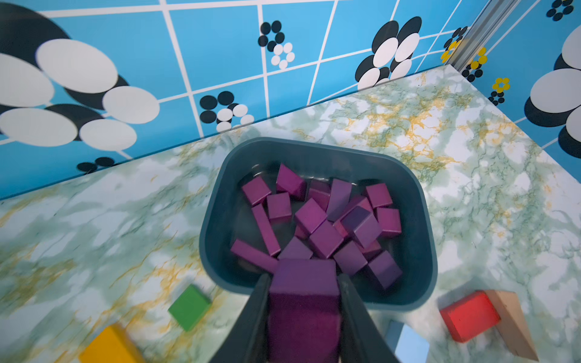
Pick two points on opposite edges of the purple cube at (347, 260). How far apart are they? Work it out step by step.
Physical size ≈ 3.0 cm
Opposite edges: (339, 267), (360, 251)
Size in pixels = √((360 − 339)² + (267 − 251)²) = 26 px
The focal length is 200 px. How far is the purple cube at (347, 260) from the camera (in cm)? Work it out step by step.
Depth = focal length × physical size / size in pixels = 200 × 3.0 / 26 = 23.1 cm
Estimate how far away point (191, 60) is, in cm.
24.7
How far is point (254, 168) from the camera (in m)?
0.28
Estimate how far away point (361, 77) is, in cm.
42.4
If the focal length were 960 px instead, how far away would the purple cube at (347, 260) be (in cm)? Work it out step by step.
Depth = focal length × physical size / size in pixels = 960 × 3.0 / 26 = 110.8 cm
